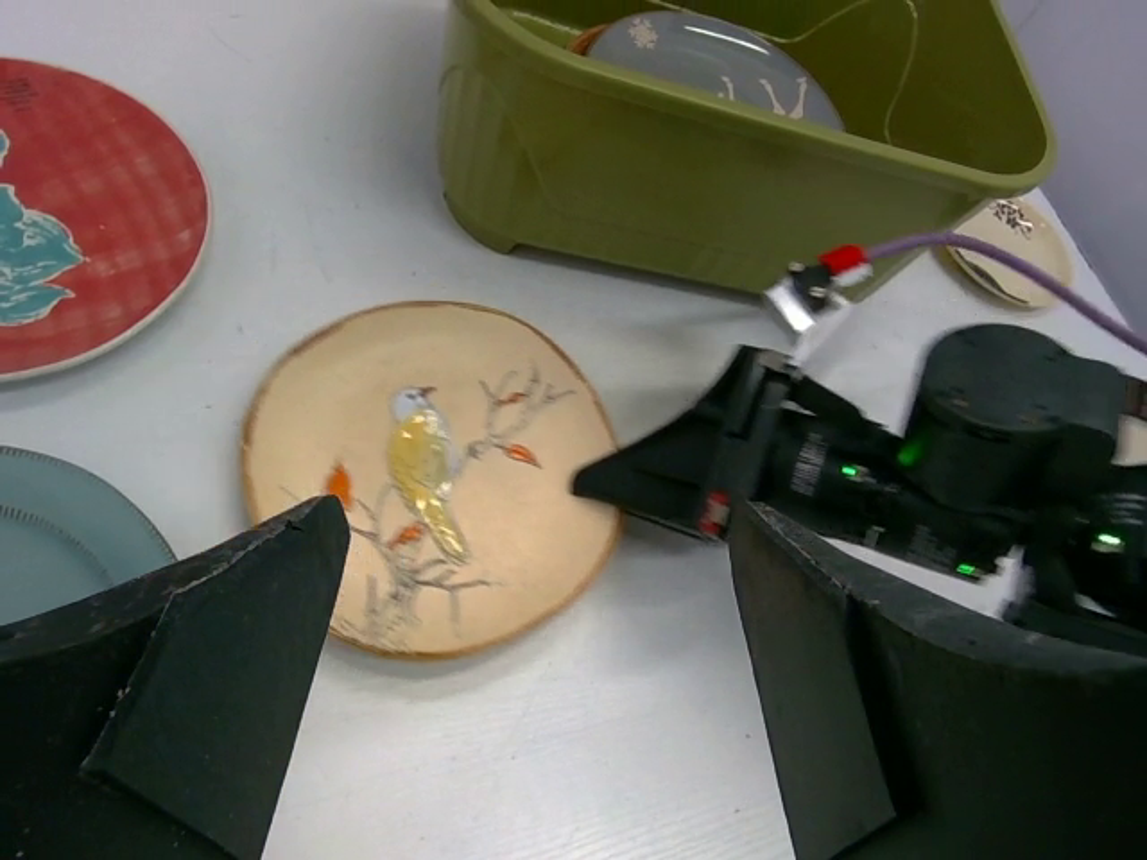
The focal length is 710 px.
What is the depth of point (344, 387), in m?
0.38
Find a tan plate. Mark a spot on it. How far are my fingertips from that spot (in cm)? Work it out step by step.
Where the fingertips would meet: at (534, 516), depth: about 14.9 cm
Tan plate: at (439, 416), depth: about 39.2 cm
Forward = object depth - fingertip depth = 39.2 - 14.9 = 24.3 cm
Right of the fingertips: about -6.1 cm
Down from the fingertips: about -2.8 cm
Distance = sqrt(forward^2 + right^2 + down^2) = sqrt(24.3^2 + (-6.1)^2 + (-2.8)^2) = 25.2 cm
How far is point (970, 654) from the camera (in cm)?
6.6
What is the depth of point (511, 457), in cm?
39.2
